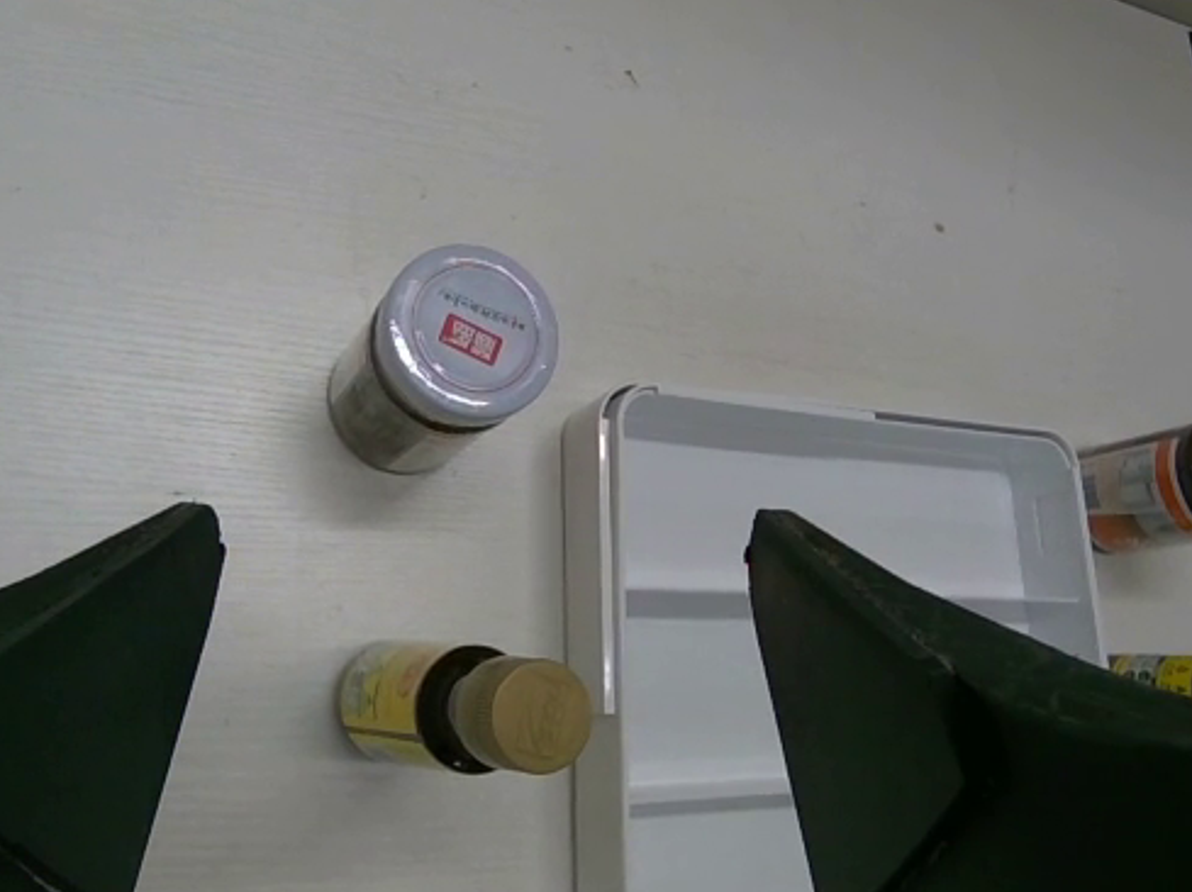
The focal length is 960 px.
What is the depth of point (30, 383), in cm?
35.1
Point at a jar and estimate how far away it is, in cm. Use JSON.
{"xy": [459, 349], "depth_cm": 31.5}
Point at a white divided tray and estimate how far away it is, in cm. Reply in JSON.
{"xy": [691, 868], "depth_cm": 39.5}
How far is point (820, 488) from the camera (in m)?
0.465
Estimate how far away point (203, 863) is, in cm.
33.4
